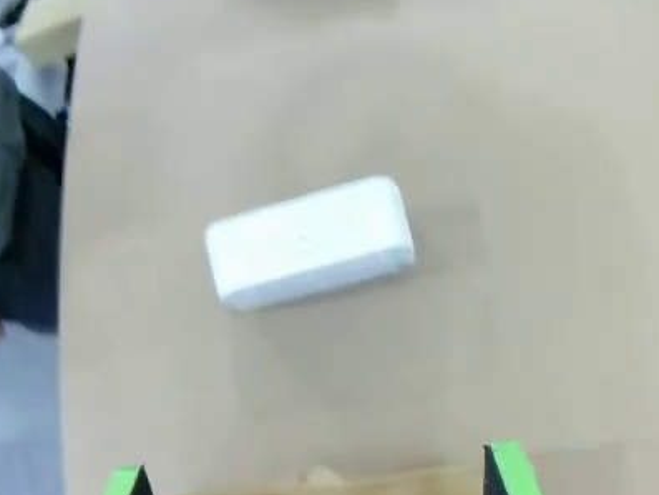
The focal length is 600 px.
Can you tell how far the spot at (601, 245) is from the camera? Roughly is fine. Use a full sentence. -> From where the picture was taken, the spot at (601, 245) is about 42 centimeters away.
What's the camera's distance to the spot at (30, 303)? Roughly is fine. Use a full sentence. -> The spot at (30, 303) is at a depth of 72 centimeters.
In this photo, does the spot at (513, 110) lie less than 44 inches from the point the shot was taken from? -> Yes.
